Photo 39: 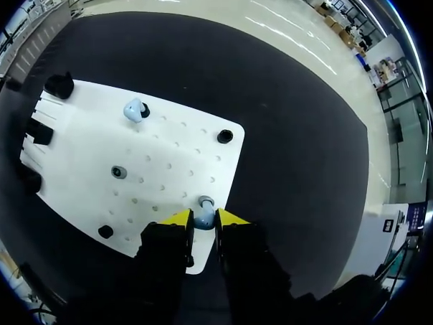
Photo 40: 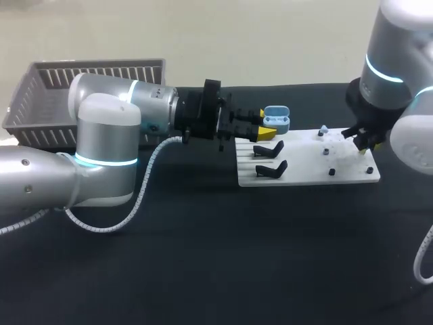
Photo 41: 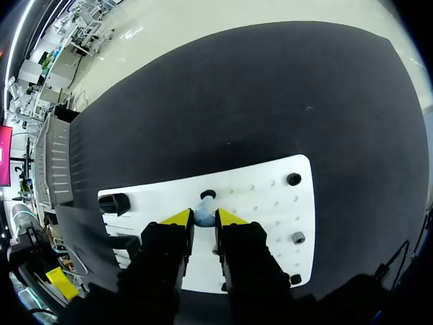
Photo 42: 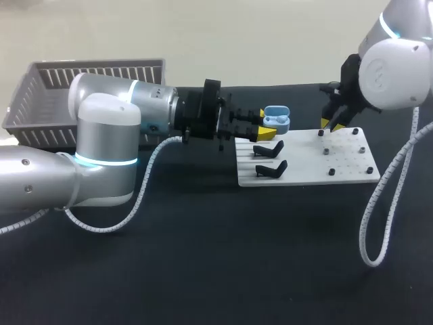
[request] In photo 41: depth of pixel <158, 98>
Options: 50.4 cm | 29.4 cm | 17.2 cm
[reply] 17.2 cm
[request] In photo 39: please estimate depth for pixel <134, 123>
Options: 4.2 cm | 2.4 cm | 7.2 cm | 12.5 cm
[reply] 12.5 cm
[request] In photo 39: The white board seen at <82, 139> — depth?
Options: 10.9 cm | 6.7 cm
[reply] 10.9 cm
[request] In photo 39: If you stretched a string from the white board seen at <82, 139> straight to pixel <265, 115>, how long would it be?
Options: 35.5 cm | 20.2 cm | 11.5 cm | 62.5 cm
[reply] 20.2 cm
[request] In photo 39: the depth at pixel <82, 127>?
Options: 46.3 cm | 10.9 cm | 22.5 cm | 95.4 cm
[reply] 10.9 cm
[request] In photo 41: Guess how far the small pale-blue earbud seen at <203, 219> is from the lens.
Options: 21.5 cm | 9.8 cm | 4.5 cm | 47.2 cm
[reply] 9.8 cm
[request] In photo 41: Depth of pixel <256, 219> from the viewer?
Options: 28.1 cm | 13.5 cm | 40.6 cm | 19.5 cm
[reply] 13.5 cm
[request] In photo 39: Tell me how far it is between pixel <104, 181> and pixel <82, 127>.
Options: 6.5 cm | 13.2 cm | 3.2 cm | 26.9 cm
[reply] 6.5 cm
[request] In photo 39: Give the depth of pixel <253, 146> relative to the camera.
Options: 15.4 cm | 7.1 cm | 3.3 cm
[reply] 15.4 cm
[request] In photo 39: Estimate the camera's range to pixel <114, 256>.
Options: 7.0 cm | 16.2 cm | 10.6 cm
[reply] 10.6 cm
